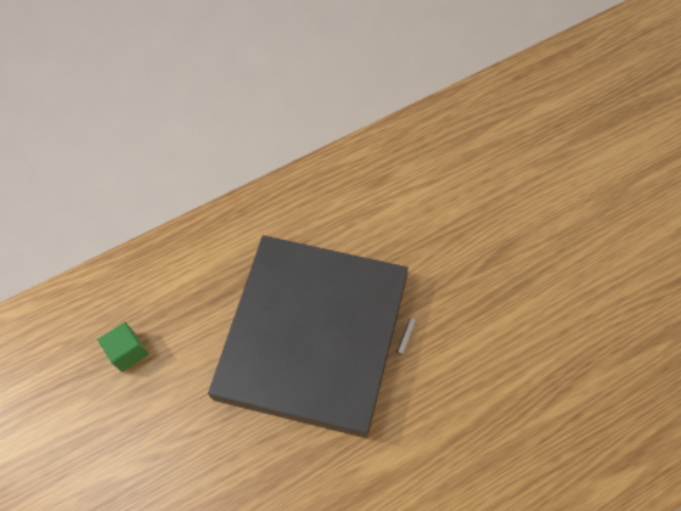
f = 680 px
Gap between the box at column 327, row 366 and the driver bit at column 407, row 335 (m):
0.007
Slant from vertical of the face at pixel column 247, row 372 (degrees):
90
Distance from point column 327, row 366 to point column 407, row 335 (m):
0.088
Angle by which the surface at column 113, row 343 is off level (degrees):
0
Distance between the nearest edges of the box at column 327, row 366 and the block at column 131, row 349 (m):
0.076
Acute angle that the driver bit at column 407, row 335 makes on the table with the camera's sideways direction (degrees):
68
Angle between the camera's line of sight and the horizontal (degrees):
63
